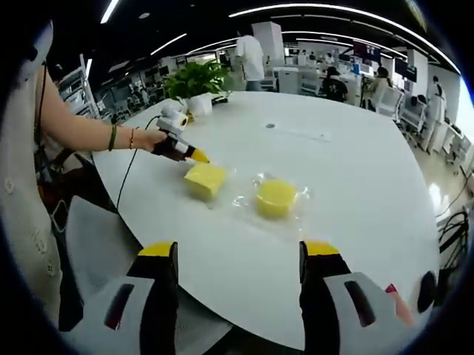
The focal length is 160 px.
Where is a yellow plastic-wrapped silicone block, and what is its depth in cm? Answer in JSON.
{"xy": [275, 194], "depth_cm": 30.4}
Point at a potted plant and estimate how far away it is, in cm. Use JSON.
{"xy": [198, 80], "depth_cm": 69.2}
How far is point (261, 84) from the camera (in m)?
2.901
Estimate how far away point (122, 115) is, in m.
4.286
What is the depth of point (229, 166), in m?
0.455
